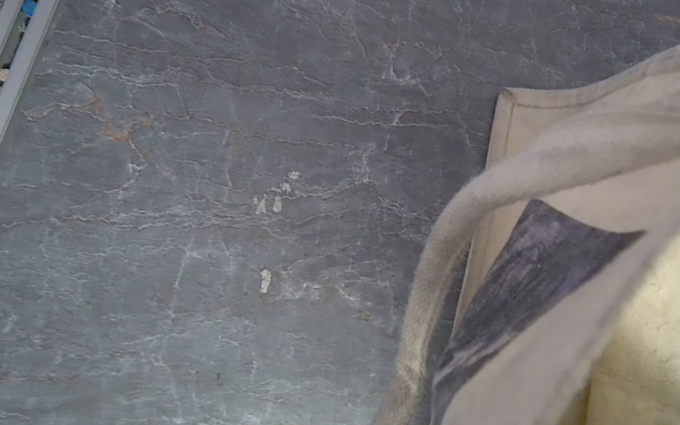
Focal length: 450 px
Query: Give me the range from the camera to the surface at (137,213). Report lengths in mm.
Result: 327 millimeters.
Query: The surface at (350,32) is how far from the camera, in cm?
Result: 33.2 centimeters.
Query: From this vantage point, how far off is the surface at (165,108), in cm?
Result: 33.2 centimeters.
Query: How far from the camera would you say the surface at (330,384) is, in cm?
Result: 31.3 centimeters.
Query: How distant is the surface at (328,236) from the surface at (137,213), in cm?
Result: 11.8 centimeters.
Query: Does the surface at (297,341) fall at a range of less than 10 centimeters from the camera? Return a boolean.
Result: False
